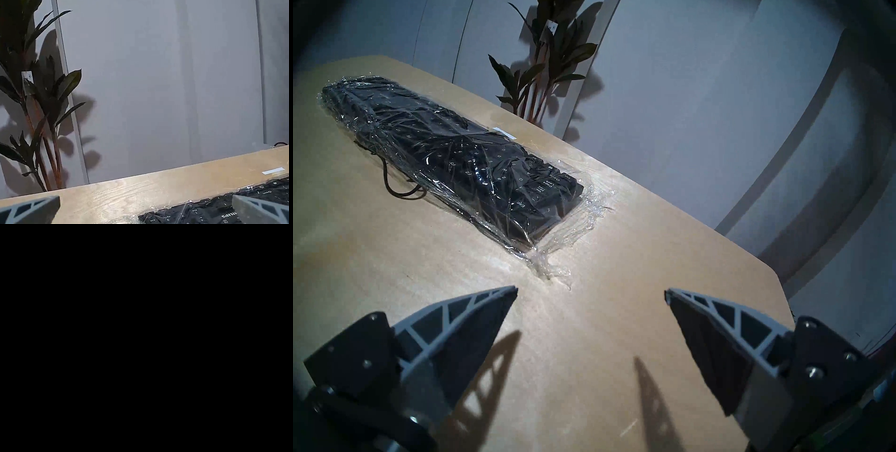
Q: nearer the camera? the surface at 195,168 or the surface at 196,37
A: surface at 195,168
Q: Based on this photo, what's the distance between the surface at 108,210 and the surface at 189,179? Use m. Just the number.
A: 0.16
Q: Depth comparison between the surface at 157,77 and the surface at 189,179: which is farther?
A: surface at 157,77
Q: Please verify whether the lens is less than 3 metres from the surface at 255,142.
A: Yes.
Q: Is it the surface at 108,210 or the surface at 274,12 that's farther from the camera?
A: surface at 274,12
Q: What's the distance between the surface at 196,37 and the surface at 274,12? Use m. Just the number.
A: 0.81
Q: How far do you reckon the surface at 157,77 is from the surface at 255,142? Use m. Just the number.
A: 0.87
